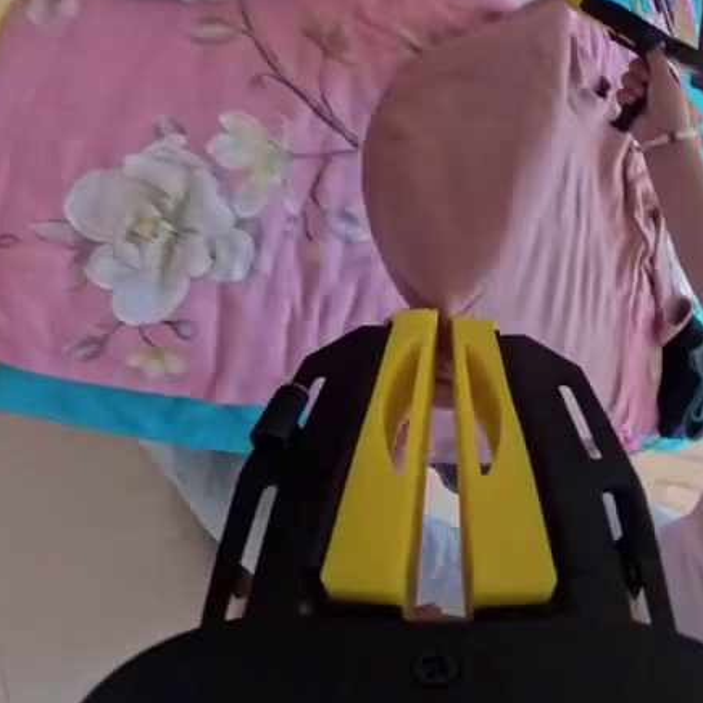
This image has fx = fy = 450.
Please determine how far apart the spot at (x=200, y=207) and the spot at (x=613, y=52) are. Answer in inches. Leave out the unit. 34.7
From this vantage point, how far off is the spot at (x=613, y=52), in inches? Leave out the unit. 26.9
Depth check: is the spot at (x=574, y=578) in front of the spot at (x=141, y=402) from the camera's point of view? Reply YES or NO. YES
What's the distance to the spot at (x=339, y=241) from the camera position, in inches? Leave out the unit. 15.4
